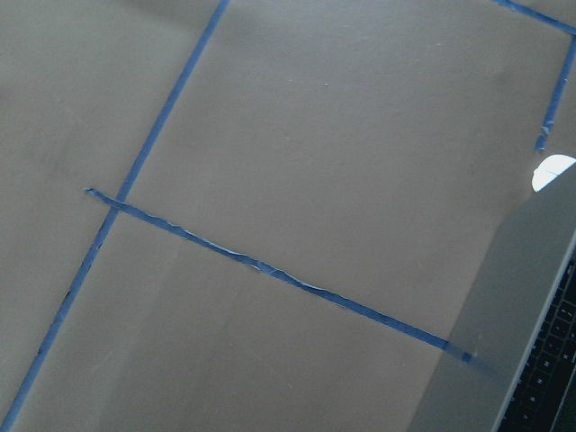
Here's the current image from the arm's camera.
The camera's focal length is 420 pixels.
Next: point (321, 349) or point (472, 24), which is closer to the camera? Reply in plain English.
The nearer one is point (321, 349).
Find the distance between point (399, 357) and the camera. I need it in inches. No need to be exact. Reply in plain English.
Maybe 17 inches.
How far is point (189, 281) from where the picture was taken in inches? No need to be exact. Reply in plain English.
17 inches or so.
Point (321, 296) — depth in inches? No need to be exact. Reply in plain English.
It's roughly 17 inches from the lens.
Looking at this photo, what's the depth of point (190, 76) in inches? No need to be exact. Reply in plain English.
18 inches or so.
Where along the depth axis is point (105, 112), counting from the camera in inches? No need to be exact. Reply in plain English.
The depth is 18 inches.
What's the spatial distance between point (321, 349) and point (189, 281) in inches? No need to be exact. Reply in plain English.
Roughly 6 inches.
